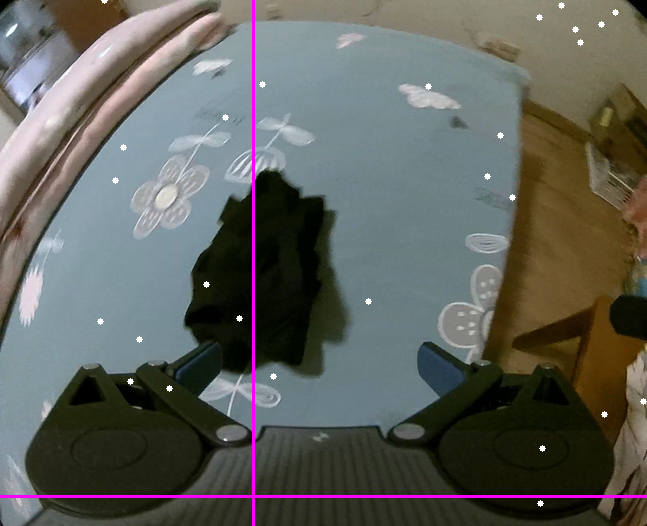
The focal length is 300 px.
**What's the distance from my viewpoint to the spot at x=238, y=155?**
544 millimeters

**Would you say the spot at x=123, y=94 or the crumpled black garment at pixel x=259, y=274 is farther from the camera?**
the spot at x=123, y=94

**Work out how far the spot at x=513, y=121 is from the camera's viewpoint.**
519 millimeters

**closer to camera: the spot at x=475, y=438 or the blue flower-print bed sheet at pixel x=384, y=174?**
the spot at x=475, y=438

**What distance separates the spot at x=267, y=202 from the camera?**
397 millimeters

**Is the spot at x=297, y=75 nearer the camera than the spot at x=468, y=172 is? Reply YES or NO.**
NO

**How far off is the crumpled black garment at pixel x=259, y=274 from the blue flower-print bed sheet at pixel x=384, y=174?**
281 millimeters

